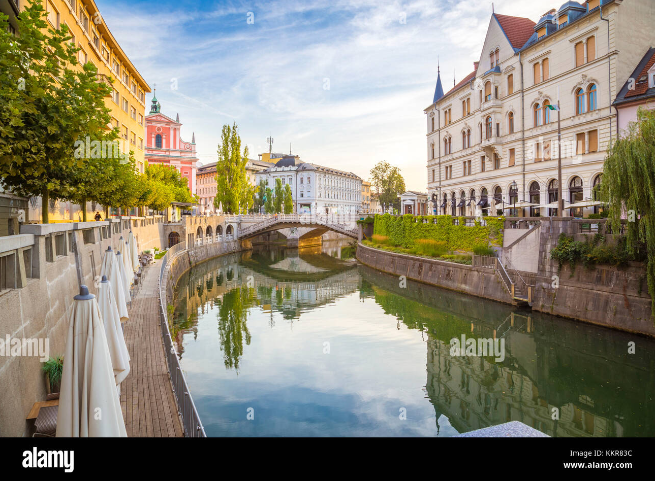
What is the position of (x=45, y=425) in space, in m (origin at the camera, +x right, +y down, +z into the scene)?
(-4.40, 2.89, 6.80)

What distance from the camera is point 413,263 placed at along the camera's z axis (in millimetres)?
36163

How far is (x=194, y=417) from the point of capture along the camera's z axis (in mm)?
7197

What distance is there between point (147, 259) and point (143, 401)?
74.2 feet

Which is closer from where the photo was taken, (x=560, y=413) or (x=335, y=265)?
(x=560, y=413)

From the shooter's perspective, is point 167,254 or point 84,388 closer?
point 84,388

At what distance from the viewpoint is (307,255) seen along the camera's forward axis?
64.0 meters

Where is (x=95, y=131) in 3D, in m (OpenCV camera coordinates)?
(-5.67, -2.66, 10.63)

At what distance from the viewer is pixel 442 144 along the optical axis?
51.9 m

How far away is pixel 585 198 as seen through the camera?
30.6 m

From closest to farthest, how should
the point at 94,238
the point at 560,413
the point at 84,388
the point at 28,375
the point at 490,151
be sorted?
the point at 84,388 < the point at 28,375 < the point at 560,413 < the point at 94,238 < the point at 490,151

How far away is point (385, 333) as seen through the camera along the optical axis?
22.0m

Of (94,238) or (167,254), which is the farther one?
(167,254)

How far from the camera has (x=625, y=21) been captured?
1146 inches

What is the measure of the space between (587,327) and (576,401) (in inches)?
304

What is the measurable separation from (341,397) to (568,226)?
16.0 metres

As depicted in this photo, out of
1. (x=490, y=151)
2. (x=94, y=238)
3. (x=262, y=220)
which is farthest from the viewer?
(x=262, y=220)

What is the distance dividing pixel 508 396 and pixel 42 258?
46.2 feet

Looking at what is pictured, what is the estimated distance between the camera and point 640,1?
97.9ft

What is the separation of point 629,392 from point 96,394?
15.8 m

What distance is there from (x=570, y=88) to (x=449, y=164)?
18421mm

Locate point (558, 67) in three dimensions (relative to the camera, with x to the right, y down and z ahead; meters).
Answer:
(17.66, -13.25, 33.37)

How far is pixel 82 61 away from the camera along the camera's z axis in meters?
30.8
